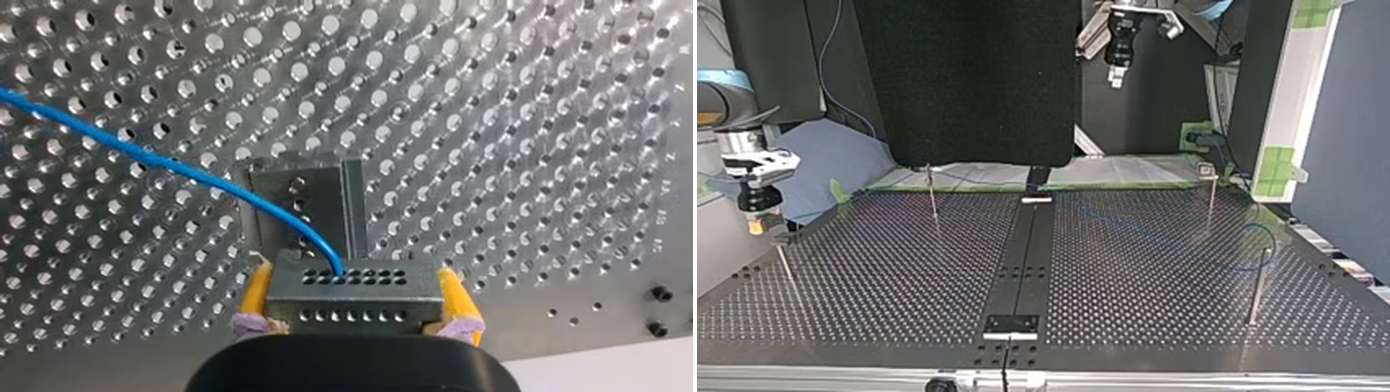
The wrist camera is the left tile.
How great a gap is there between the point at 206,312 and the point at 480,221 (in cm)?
18.6

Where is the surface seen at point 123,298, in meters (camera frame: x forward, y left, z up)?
(0.317, 0.144, -0.057)

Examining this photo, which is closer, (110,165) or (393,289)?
(393,289)

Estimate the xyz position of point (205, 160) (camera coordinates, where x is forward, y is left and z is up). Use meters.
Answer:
(0.279, 0.081, 0.028)

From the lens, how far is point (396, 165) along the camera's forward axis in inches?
11.18

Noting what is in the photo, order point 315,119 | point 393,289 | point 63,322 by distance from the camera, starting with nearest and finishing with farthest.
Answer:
point 393,289 < point 315,119 < point 63,322

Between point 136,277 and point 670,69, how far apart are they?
0.331 metres

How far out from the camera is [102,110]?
26.5cm

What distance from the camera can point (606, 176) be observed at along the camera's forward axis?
0.955 feet

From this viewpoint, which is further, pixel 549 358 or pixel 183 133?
pixel 549 358

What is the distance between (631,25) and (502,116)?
77 mm

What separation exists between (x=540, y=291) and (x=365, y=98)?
6.81 inches

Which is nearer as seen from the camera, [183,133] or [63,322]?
[183,133]

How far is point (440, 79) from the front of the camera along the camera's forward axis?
10.39 inches

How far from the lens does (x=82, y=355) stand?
334 millimetres

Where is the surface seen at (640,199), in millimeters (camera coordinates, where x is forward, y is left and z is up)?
(298, -176, 6)

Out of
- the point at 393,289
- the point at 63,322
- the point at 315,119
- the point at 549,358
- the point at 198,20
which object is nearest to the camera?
the point at 393,289

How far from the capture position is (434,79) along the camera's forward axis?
26.4cm

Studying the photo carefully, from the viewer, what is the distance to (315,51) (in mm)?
256

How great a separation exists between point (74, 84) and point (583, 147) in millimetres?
282

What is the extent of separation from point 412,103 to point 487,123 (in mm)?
44

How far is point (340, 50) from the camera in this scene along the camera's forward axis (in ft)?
0.840

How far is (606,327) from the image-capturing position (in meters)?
0.339
